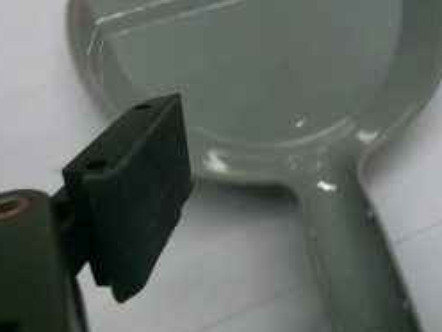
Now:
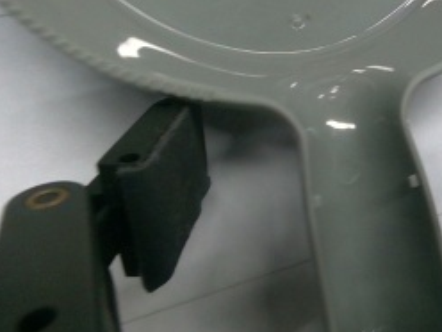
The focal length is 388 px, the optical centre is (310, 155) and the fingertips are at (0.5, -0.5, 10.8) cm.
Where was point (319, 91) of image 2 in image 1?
[310, 166]
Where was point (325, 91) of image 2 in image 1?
[314, 166]
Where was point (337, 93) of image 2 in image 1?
[321, 166]
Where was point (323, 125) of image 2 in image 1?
[315, 188]
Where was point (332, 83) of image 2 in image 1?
[317, 159]
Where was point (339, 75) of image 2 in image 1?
[322, 153]
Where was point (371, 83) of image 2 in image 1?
[340, 156]
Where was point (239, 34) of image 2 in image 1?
[256, 131]
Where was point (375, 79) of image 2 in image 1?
[342, 153]
